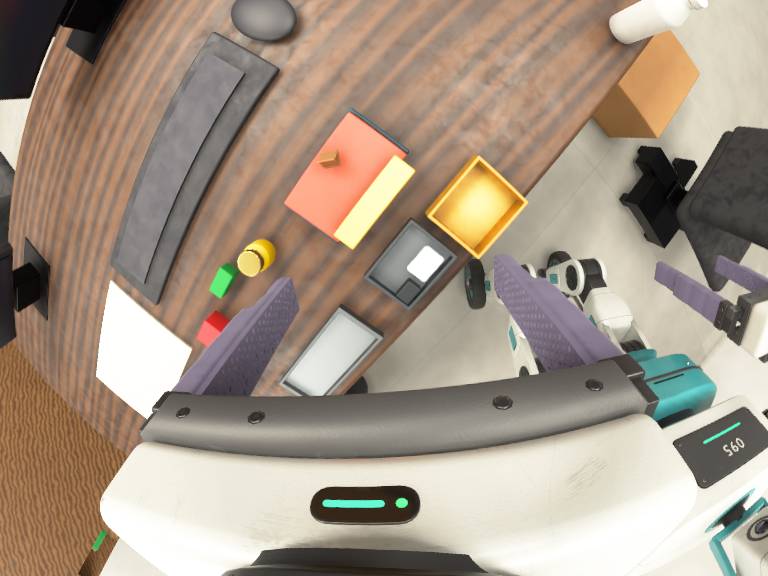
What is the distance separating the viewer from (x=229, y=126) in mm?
513

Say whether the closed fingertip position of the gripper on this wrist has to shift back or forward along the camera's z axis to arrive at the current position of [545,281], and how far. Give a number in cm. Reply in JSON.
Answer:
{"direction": "back", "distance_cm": 5.8}

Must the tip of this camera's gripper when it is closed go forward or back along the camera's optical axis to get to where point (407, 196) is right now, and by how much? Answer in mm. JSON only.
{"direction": "forward", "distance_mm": 365}

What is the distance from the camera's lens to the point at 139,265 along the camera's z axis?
0.620m

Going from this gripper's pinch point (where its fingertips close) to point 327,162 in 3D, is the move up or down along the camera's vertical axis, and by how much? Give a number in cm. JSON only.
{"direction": "up", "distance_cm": 18.5}

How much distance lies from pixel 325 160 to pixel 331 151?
4.7 centimetres

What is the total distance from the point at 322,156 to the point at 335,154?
0.067 feet

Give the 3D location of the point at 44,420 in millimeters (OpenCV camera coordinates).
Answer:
(-2219, 866, 1215)

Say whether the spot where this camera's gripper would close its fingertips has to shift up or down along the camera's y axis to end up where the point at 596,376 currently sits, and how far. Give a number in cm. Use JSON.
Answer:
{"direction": "down", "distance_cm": 2.5}

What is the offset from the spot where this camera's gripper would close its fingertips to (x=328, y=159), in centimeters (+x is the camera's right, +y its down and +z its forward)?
(-8.5, -18.0, 23.6)

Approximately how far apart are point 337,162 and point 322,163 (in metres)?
0.023

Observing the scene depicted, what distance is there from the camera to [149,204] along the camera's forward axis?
1.852ft

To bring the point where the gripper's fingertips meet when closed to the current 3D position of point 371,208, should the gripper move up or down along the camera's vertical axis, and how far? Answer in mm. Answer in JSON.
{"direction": "up", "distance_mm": 119}

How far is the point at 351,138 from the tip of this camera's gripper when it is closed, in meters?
0.357

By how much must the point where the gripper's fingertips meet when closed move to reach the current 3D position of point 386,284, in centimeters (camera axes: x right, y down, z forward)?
(-0.1, -0.4, 42.3)

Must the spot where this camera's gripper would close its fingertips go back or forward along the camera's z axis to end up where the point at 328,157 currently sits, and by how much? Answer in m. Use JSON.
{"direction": "forward", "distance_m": 0.255}

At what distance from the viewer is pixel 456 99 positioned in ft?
1.642

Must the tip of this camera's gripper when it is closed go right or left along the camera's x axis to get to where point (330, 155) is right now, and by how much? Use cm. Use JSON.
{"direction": "left", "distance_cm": 8.7}

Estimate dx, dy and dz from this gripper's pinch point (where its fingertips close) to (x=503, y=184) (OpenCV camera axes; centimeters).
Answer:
(20.1, -17.7, 32.3)

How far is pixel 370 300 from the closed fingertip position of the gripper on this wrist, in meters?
0.448
